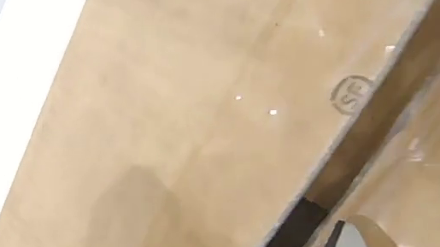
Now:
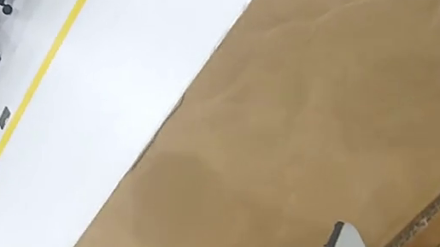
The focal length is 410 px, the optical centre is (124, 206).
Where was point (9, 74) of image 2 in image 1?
out of view
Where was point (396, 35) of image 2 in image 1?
out of view
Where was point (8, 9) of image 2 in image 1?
out of view
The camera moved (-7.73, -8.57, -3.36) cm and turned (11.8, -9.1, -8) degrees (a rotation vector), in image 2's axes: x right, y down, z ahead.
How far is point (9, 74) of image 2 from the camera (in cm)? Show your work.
Same point in image 1: out of view, so can't triangulate
Depth by eye ≈ 244.3 cm
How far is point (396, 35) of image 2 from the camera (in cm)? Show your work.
Same point in image 1: out of view, so can't triangulate
Depth by eye ≈ 16.6 cm
